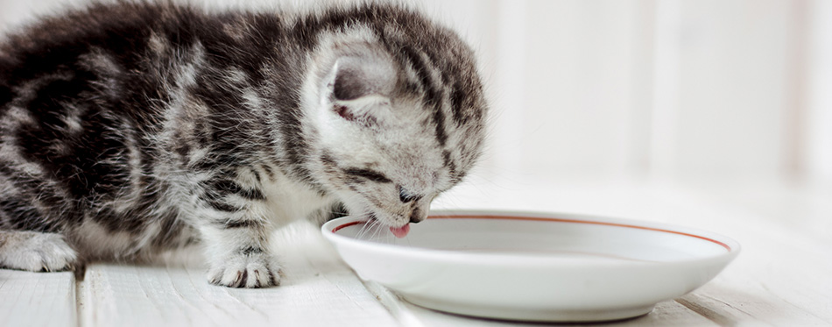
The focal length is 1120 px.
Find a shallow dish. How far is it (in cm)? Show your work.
Pixel: (532, 264)
Endpoints: (340, 253), (722, 267)
Apparent size = sqrt((722 - 340)**2 + (267 - 253)**2) = 382 px
True size ~ 14.2 cm
Distance from the camera = focal length * true size / apparent size = 1120 * 14.2 / 382 = 41.6 cm
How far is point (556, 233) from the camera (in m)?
0.517
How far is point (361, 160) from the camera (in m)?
0.478
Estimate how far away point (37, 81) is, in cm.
51.1
